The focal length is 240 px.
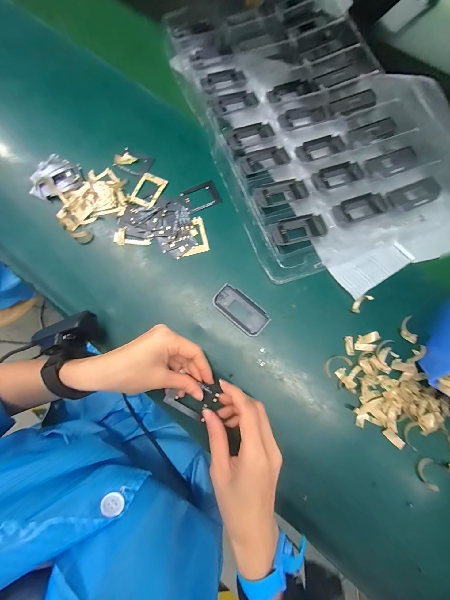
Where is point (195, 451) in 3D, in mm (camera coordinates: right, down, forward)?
(-51, 258, 400)

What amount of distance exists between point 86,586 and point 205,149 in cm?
48.6

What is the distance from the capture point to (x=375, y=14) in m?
0.457

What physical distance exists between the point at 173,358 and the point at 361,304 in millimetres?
253

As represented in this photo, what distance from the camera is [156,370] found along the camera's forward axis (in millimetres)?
246

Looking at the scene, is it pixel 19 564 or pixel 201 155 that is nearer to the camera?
pixel 19 564

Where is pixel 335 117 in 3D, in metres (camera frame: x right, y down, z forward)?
(0.169, -0.280, 0.361)

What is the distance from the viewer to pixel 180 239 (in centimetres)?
33.7

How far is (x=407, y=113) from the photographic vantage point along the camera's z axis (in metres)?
0.365

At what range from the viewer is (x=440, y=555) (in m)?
0.263

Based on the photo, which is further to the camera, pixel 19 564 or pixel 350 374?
pixel 350 374

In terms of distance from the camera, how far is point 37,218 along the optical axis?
1.173 ft

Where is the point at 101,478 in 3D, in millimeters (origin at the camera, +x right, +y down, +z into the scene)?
(-120, 174, 229)

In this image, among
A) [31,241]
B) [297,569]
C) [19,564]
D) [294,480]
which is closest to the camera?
[19,564]

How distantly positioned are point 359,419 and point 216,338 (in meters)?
0.199

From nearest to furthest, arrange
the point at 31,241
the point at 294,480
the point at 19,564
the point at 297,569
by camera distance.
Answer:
the point at 19,564
the point at 297,569
the point at 294,480
the point at 31,241

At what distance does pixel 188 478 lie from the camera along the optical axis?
379 millimetres

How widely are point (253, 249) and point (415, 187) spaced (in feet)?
0.817

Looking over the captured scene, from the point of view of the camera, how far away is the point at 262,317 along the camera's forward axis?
1.017ft

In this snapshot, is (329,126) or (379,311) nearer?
(379,311)

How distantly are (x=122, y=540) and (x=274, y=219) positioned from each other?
367mm

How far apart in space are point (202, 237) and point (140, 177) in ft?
0.465

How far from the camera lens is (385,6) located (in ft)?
1.465
